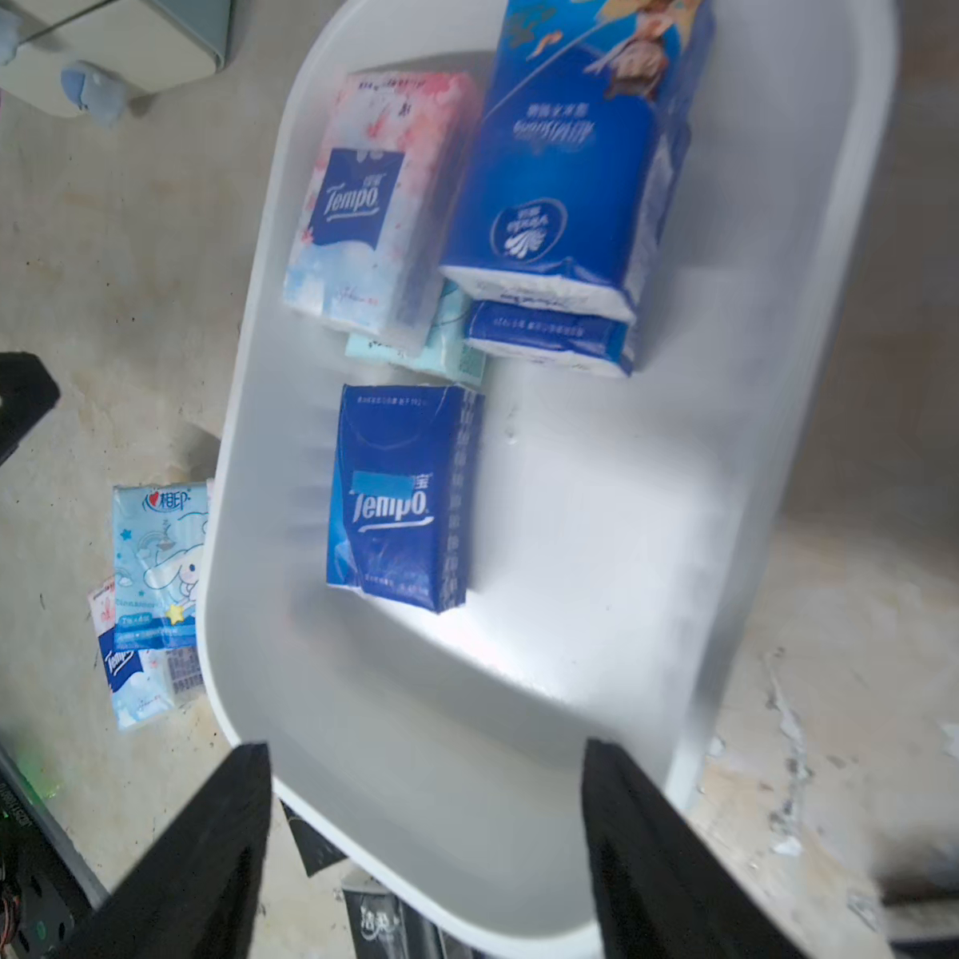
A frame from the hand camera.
Does the TCP fall short of the pink-and-white packet at (370,200) after 16 cm along its heading? Yes or no?
no

How far to the left or right of where the gripper is pointing is the pink-and-white packet at (370,200)?
left 1.1 cm

Along the line the hand is pointing, how far ahead of the fingertips does the pale green packet at (447,352) lie?
approximately 11.6 cm

find the forward offset of the dark blue packet at (403,499) from the fingertips along the gripper's pointing direction
approximately 10.1 cm

lateral delta fingertips to the pale green packet at (447,352)
right 1.4 cm

How much more forward travel do the fingers need to be level with the large blue packet at (571,160)?
approximately 8.6 cm

Relative to the gripper, how far over to the left or right is the large blue packet at (571,160)?
right 4.0 cm

